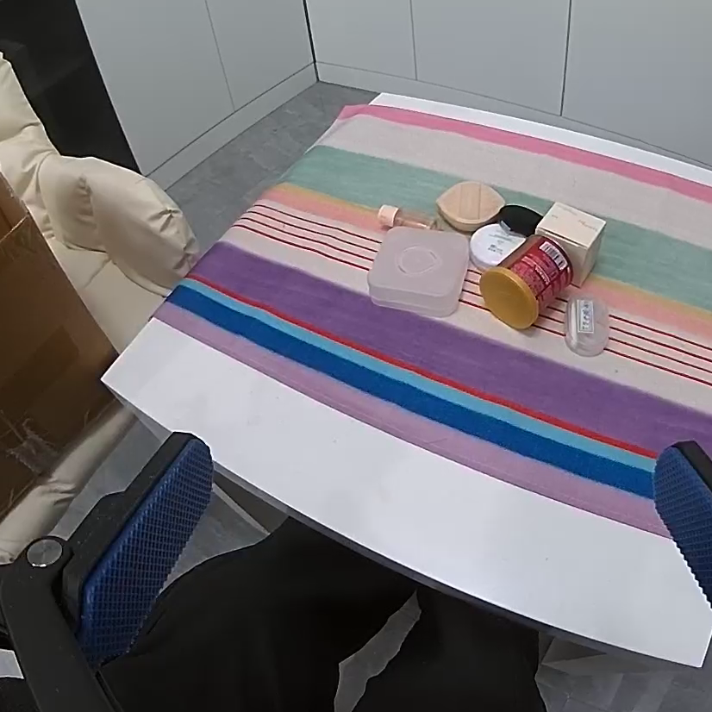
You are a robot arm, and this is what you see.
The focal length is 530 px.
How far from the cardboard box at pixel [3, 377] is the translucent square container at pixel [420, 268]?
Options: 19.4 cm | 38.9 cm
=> 38.9 cm
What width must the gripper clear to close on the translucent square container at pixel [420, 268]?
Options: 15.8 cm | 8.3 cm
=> 8.3 cm
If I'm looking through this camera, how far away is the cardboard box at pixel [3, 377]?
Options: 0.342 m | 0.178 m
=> 0.342 m
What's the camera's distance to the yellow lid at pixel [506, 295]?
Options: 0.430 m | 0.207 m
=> 0.430 m
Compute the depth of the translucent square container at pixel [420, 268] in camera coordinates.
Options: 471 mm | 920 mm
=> 471 mm
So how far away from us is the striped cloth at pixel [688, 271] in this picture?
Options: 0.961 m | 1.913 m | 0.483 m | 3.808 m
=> 0.483 m
